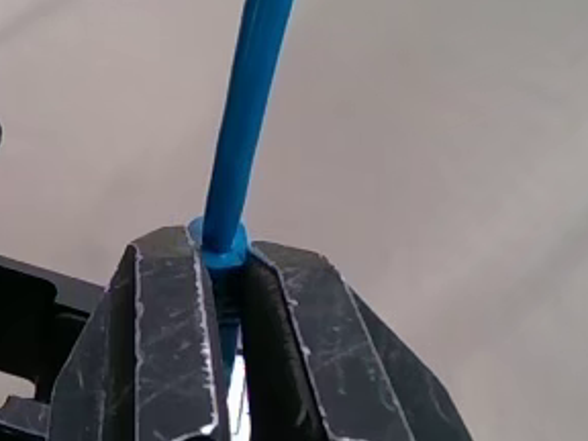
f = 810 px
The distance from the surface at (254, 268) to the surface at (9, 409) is 1.6 in.
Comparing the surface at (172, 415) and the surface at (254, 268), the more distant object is the surface at (254, 268).
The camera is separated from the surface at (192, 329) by 3.0 in.
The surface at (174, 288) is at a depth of 3.4 in.
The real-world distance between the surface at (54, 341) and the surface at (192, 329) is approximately 2.6 in.
